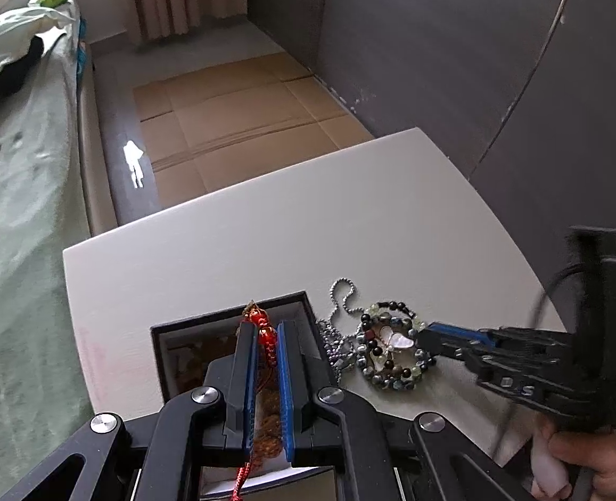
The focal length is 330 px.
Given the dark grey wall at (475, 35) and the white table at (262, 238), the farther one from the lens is the dark grey wall.
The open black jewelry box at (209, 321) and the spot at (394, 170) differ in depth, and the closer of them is the open black jewelry box at (209, 321).
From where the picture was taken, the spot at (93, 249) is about 25.8 cm away.
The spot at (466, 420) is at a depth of 22.7 cm.
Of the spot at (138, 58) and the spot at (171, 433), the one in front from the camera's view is the spot at (171, 433).
